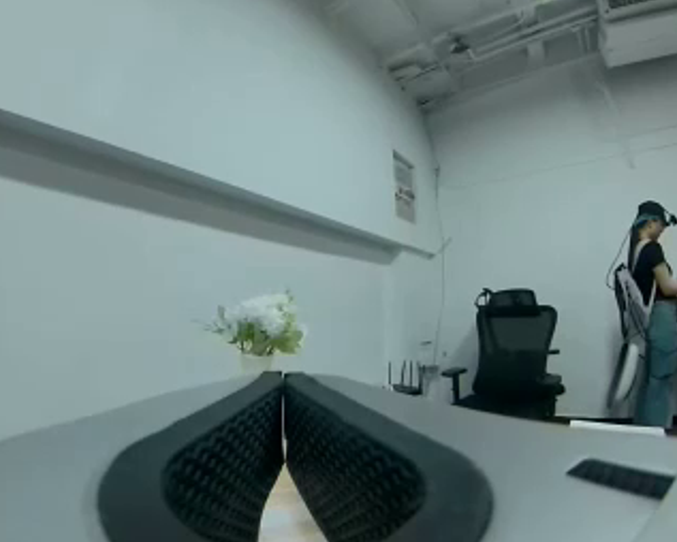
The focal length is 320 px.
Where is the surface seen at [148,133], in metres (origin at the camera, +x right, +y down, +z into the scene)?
(-0.630, -0.452, 0.886)

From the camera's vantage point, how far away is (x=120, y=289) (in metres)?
0.963

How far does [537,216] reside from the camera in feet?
8.391

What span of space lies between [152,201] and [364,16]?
212.7 cm

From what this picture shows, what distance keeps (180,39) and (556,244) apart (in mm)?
2923

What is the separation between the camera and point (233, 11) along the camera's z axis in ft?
3.829

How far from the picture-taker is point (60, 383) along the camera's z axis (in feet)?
2.596

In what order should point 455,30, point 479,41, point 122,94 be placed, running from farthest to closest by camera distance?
point 479,41
point 455,30
point 122,94

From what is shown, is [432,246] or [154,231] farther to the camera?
[432,246]

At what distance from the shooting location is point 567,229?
2.426 m

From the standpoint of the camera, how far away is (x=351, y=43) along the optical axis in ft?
6.712

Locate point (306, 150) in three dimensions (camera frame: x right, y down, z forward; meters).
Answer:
(-0.153, -0.615, 1.558)

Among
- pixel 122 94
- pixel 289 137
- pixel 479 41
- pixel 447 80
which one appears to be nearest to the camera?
pixel 122 94

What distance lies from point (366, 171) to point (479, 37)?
5.582 ft

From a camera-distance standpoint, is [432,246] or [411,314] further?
[432,246]

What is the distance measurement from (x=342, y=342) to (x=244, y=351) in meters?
1.511

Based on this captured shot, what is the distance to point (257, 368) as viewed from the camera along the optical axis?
52.6cm

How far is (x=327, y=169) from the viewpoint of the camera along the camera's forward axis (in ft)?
5.579

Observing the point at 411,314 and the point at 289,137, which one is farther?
the point at 411,314

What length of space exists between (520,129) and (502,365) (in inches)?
79.91

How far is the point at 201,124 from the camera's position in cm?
106.0

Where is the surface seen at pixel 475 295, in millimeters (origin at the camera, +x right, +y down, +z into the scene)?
(1190, 231, 2814)

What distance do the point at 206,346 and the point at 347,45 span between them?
7.110 feet
